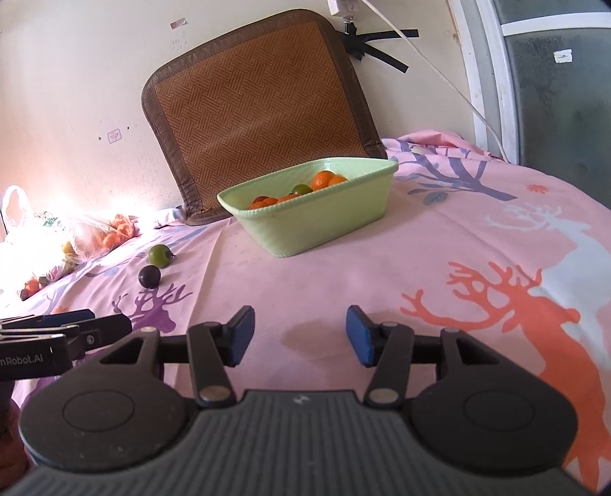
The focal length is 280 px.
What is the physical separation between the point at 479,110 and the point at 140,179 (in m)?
0.726

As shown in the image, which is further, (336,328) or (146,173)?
(146,173)

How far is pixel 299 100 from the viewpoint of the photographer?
456 millimetres

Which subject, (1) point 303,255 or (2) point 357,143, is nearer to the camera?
(1) point 303,255

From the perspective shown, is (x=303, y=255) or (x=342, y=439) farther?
(x=303, y=255)

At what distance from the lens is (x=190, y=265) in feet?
0.965

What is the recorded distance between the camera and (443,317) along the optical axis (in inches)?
5.82

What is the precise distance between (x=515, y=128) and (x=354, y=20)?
365 millimetres

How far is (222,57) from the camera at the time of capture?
414 millimetres

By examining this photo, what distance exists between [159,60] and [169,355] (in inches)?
22.03

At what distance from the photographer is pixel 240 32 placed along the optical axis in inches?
15.69

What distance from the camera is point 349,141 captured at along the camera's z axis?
49.1 centimetres

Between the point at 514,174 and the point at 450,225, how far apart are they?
0.186 meters

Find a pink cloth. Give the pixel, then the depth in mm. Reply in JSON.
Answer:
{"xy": [438, 275], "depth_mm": 180}

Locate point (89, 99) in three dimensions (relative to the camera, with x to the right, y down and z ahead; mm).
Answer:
(-441, -308, 424)

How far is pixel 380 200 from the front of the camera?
27.2 cm

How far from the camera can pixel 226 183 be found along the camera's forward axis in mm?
518

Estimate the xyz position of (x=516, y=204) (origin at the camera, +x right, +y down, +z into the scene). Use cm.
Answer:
(23.1, -4.3, 23.4)
